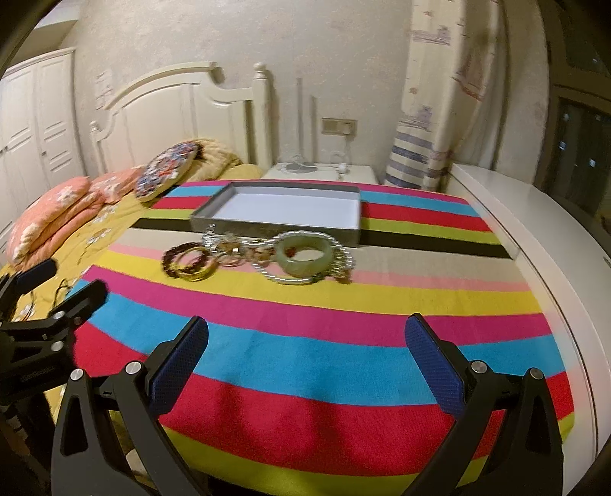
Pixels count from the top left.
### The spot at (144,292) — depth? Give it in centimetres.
27.8

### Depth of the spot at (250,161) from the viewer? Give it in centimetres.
120.7

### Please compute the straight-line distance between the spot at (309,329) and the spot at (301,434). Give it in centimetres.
11.2

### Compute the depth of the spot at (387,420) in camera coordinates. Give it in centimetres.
15.6

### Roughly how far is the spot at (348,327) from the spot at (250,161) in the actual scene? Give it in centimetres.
118.3

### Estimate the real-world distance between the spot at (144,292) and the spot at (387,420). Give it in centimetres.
33.9

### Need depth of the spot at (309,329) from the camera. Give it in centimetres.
24.0

